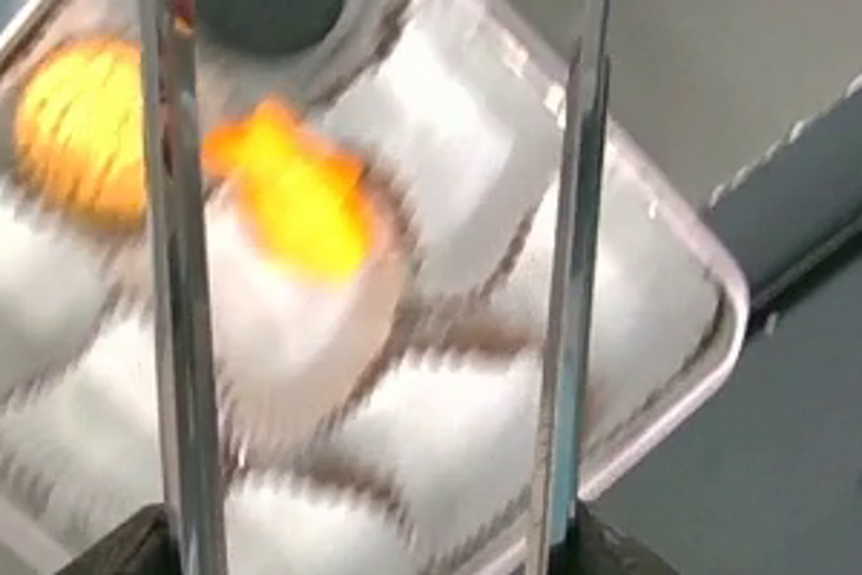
Considering the gripper fingers open to 1.9 in, is the orange round too wide to fit between them? Yes or no? -> no
With the wrist camera held in place, toward which side should the orange round be moved to centre it horizontally in the image? -> right
